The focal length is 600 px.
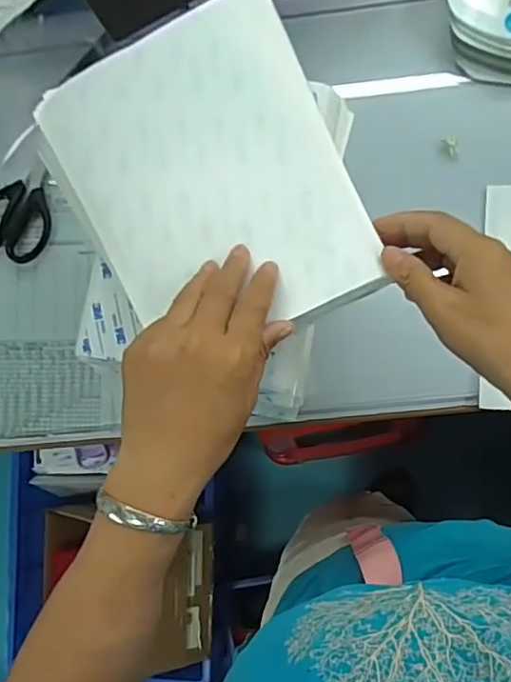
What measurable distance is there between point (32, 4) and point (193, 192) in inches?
13.28

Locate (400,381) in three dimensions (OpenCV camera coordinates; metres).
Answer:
(0.146, 0.043, 0.596)

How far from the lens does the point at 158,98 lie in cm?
45.9

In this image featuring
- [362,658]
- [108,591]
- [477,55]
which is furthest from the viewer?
[477,55]

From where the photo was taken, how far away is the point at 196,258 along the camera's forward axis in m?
0.429

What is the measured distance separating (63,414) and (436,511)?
0.968 metres

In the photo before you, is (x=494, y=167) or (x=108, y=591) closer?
(x=108, y=591)

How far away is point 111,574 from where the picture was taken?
34.2cm

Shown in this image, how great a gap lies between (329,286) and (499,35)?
37.9cm

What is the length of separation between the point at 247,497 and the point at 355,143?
85.3 cm

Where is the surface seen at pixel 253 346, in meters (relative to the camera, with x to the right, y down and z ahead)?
(0.000, 0.005, 0.358)

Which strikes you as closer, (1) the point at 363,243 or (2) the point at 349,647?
(2) the point at 349,647

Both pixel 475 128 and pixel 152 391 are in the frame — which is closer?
pixel 152 391

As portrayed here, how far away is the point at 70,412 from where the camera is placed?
64.1 centimetres

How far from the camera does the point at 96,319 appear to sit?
46.9cm

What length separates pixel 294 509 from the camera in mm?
1303

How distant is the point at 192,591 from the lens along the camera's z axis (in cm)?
102.4

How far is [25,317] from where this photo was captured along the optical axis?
672 mm

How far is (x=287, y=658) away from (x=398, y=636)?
0.185 feet

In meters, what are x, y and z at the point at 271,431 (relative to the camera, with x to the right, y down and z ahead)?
(0.036, 0.201, 1.287)

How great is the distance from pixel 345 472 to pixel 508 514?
373 mm

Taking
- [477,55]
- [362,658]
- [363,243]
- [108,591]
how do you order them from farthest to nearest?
[477,55], [363,243], [108,591], [362,658]

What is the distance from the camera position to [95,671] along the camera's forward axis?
1.113ft
